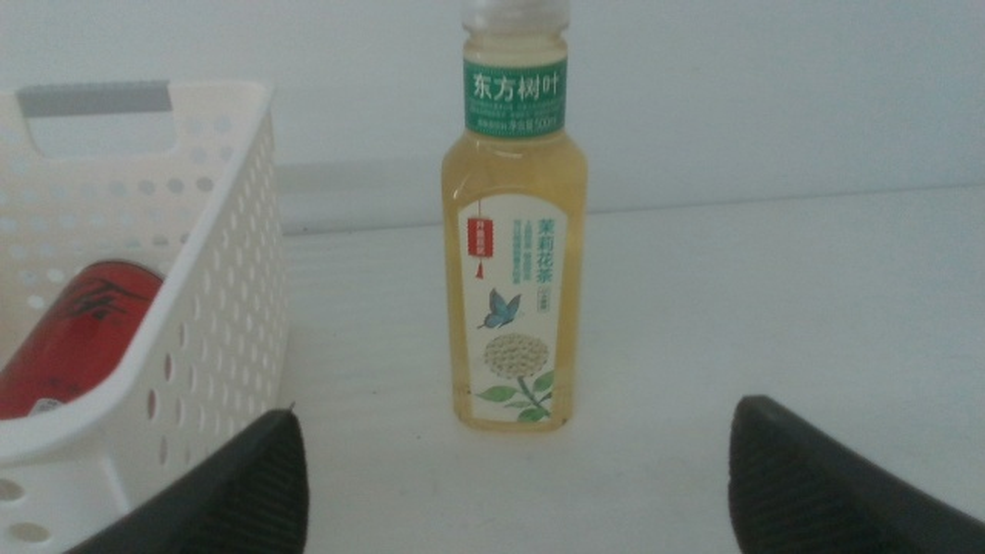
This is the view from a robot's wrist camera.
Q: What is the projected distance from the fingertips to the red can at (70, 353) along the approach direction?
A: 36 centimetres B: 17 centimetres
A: B
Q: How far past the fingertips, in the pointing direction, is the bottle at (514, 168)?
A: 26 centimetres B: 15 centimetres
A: B
